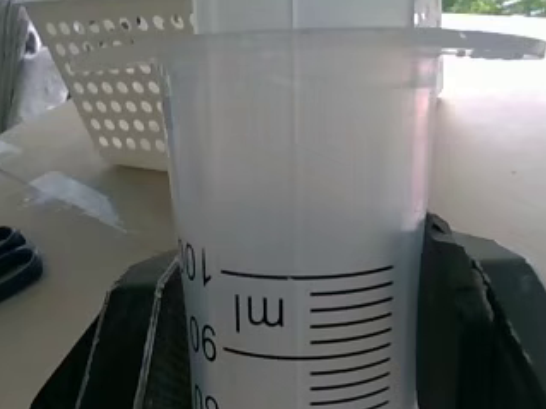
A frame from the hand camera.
Length of the straight line joining the barrel located at (296, 209) and the spot at (286, 112)? (in meters) A rough figure will do.
Answer:
0.01 m.
Is the barrel located at (296, 209) more than 0.035 m from where the picture was taken? (yes/no)
Answer:
Yes.
Identify the one closer to the camera: the spot at (510, 219) or the spot at (286, 112).
Answer:
The spot at (286, 112).
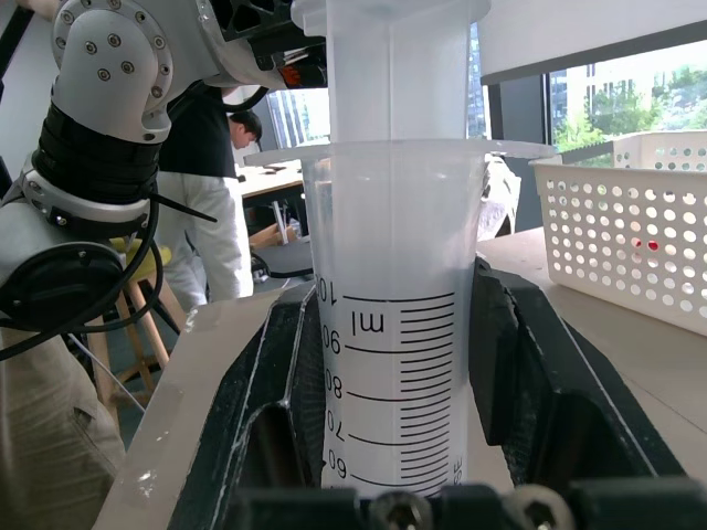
Length of the straight line joining the syringe located at (397, 276) and the spot at (160, 40)? (in meters) A rough figure will do.
Answer:
0.18 m.
Is the syringe located at (397, 276) more than 0.04 m from where the picture was taken? (yes/no)
Answer:
Yes.
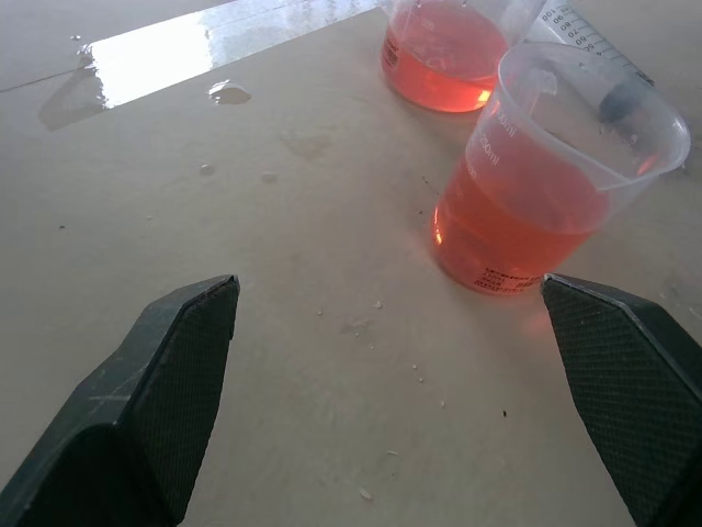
Length of the straight line joining the spot at (77, 321) and the spot at (134, 233)? (in meters) A rough figure will do.
Answer:
0.04 m.
Is the spot at (294, 146) more than 0.15 m from where the picture was taken? (yes/no)
Answer:
Yes.
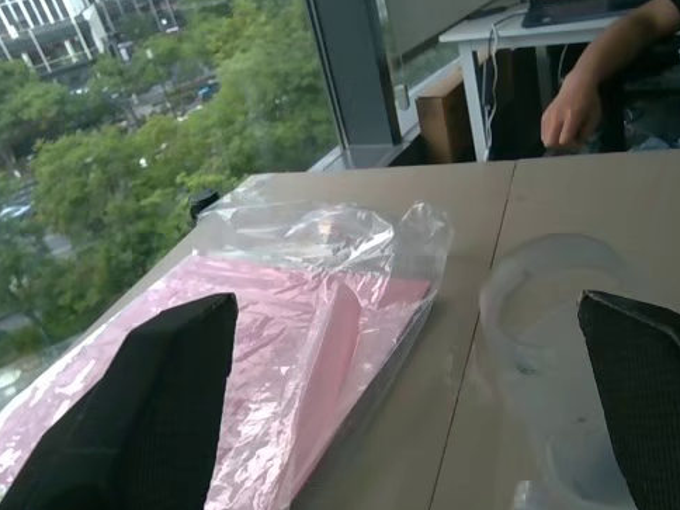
Length of the straight line joining the spot at (270, 415) and the spot at (212, 281)? (in meters) A rough figure will do.
Answer:
0.17 m.
Is the spot at (510, 246) more than 0.4 m from where the picture was taken? (yes/no)
Answer:
Yes.
